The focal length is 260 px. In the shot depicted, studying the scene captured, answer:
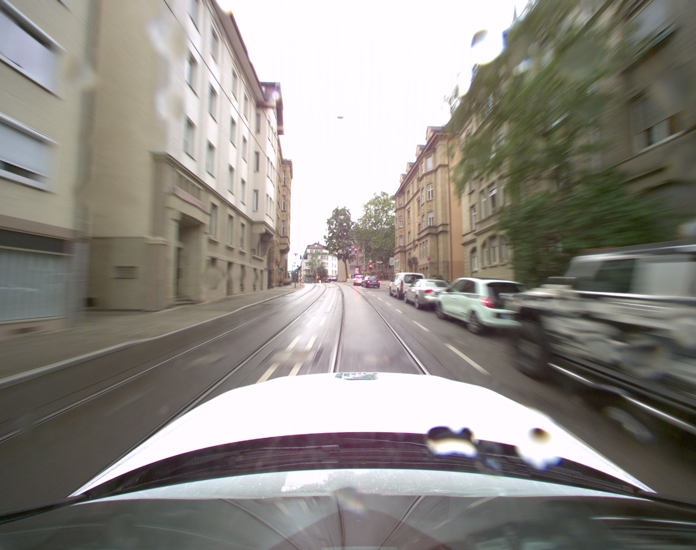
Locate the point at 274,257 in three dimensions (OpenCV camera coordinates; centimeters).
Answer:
(-899, -176, 2995)

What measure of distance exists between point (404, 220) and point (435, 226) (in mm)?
14217

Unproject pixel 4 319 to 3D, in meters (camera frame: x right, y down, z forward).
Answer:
(-8.10, 1.06, 6.05)

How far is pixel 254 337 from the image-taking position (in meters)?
6.39

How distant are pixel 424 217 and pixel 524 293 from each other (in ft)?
95.4

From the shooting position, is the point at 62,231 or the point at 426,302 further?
the point at 426,302

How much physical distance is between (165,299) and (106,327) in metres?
3.49

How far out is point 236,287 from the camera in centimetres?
1850

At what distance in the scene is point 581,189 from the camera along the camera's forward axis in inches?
291

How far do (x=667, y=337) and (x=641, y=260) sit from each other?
2.59ft

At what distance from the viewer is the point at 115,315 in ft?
31.8

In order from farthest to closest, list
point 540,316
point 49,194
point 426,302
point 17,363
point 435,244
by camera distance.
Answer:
point 435,244 > point 426,302 > point 49,194 > point 17,363 > point 540,316

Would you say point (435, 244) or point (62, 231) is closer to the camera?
point (62, 231)

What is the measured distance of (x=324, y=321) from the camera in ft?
27.8

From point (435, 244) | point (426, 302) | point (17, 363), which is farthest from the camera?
point (435, 244)

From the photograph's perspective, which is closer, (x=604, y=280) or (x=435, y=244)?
(x=604, y=280)

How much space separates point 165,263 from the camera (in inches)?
431

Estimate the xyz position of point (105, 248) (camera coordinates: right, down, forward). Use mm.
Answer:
(-10281, -1031, 10835)

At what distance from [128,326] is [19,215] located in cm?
355

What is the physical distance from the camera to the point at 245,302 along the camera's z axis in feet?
44.1

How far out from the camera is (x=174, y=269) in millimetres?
11377

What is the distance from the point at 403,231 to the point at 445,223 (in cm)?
1525

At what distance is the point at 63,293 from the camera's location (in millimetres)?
7312
